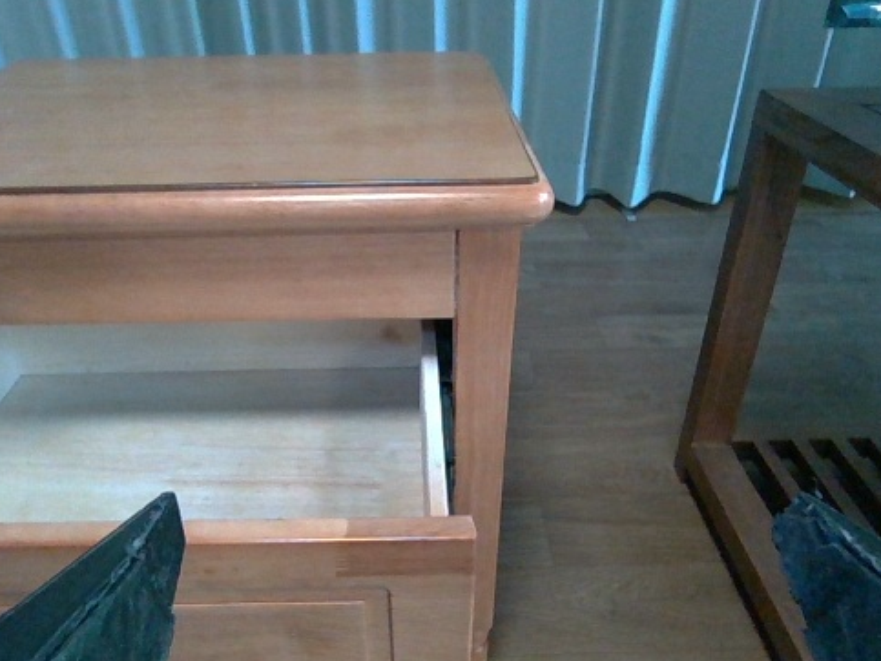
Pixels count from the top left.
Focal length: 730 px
Q1. Which way should the end effector shift to line up with the drawer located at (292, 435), left or right?
A1. left

Q2. how far forward must the claw go to be level with the drawer
I need it in m.
A2. 0.351

